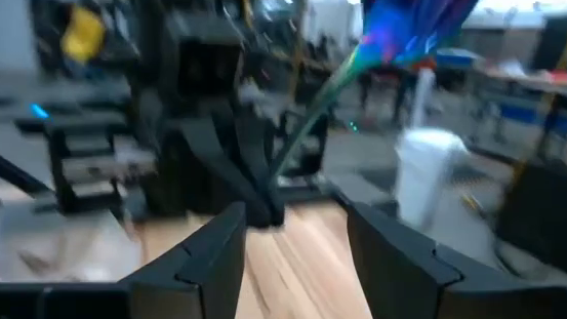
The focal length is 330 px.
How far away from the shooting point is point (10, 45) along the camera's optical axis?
403.6 cm

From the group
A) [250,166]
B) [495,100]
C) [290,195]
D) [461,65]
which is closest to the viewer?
[250,166]

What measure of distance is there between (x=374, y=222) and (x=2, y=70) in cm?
555.8

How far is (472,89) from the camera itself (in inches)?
190.83

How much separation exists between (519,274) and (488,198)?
3.830ft

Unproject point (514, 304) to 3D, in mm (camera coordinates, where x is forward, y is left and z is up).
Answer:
(47, -32, -20)

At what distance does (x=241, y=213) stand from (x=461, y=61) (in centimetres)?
574.2

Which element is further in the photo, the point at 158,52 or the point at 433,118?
the point at 433,118

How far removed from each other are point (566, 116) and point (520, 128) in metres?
1.392

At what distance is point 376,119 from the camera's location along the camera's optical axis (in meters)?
4.932

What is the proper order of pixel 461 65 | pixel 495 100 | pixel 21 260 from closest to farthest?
pixel 21 260
pixel 495 100
pixel 461 65

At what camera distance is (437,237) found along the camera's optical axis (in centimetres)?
226.7

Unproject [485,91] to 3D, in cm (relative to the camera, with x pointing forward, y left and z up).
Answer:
(456.9, -274.5, 92.2)

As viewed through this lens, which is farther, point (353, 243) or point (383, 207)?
point (383, 207)

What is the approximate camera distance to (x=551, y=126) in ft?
9.684

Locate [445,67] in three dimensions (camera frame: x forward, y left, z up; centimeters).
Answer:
(520.8, -251.8, 143.7)

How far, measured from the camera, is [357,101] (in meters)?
5.317

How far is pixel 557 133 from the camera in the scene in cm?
296.0

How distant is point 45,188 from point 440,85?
577.9 cm

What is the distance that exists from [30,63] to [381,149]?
4.623 m

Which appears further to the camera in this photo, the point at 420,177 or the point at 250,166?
the point at 420,177

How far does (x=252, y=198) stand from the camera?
15.6 centimetres

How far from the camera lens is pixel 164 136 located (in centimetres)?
18.4
